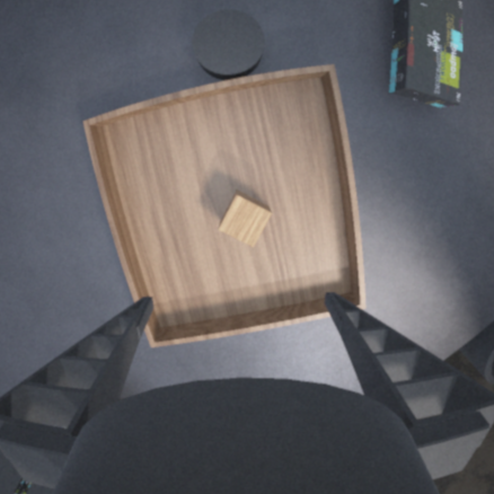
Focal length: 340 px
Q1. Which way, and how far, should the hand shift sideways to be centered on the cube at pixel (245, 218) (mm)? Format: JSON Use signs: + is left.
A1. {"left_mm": -6}

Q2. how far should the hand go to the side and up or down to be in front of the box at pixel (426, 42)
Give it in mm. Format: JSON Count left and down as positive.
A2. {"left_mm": -153, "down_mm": -156}

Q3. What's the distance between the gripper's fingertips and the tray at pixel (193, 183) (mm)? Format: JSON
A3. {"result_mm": 161}

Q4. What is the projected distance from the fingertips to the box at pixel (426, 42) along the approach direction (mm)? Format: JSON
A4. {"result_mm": 125}

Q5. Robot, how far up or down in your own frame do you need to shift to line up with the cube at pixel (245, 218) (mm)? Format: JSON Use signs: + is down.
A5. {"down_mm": -5}

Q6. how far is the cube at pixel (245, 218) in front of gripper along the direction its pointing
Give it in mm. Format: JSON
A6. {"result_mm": 123}

